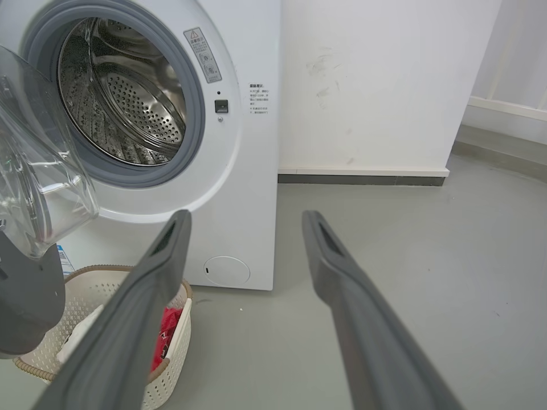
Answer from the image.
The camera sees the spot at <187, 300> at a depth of 52.6 cm.
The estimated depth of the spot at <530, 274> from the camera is 82.0 cm.
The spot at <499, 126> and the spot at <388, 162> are 80.4 cm apart.
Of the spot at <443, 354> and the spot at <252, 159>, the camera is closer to the spot at <252, 159>.
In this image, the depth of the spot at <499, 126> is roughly 149.8 cm.
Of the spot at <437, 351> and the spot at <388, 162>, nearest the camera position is the spot at <437, 351>.
